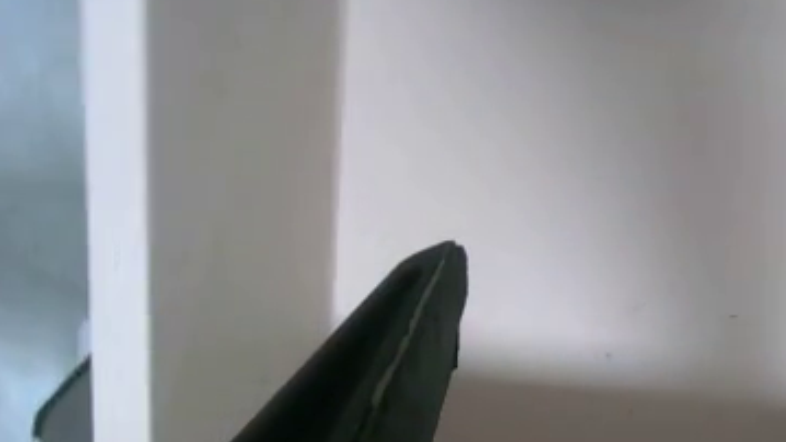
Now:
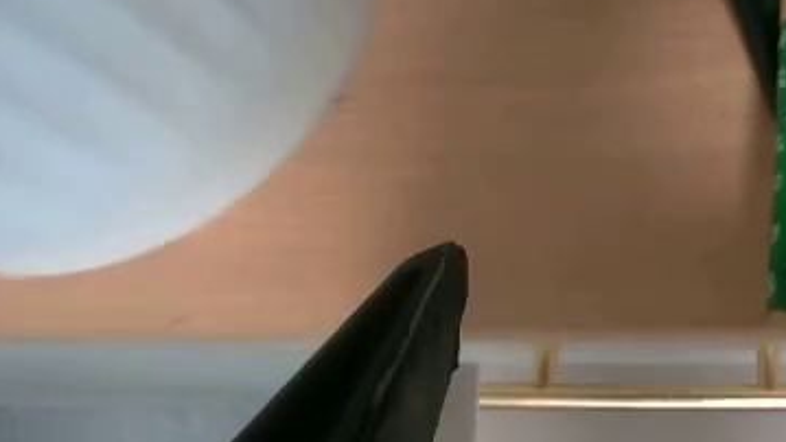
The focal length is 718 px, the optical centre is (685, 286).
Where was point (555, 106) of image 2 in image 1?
out of view
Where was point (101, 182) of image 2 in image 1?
out of view
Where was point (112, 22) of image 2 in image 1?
out of view
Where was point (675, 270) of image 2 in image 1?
out of view
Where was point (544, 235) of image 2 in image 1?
out of view
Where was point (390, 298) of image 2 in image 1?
on the gripper
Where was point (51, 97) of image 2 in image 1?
out of view
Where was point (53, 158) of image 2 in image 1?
out of view
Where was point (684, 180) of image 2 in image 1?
out of view
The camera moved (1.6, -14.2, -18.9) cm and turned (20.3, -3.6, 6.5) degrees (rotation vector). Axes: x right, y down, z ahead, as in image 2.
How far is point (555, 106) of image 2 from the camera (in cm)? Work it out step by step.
In image 1: out of view, so can't triangulate
Depth by eye ≈ 21.9 cm
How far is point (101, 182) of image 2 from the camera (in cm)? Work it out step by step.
In image 1: out of view, so can't triangulate
Depth by eye ≈ 17.0 cm
